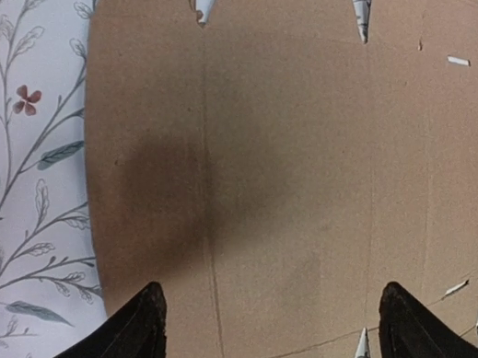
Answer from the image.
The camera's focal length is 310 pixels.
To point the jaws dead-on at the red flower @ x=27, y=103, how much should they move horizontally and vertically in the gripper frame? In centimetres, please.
Shift 10.6 centimetres to the left and 5.7 centimetres up.
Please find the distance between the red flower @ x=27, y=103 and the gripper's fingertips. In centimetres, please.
It measures 12.7 centimetres.
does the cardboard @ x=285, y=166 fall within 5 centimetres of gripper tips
no
